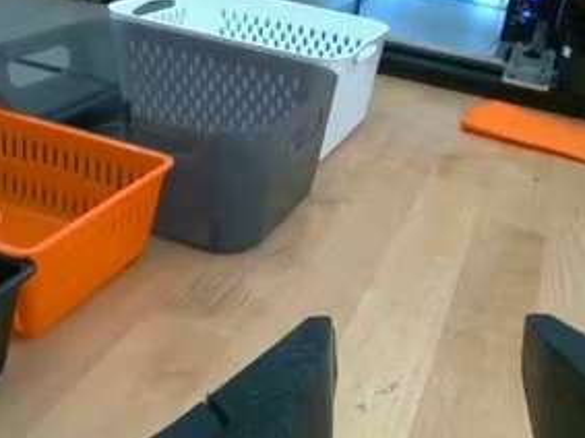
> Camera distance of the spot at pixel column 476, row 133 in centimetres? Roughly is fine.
60
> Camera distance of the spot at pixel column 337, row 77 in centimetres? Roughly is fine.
44
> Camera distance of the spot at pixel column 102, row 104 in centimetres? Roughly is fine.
52
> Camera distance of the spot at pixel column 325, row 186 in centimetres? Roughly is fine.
48
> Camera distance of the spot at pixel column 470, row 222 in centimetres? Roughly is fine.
45
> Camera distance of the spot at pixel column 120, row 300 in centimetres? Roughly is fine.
35
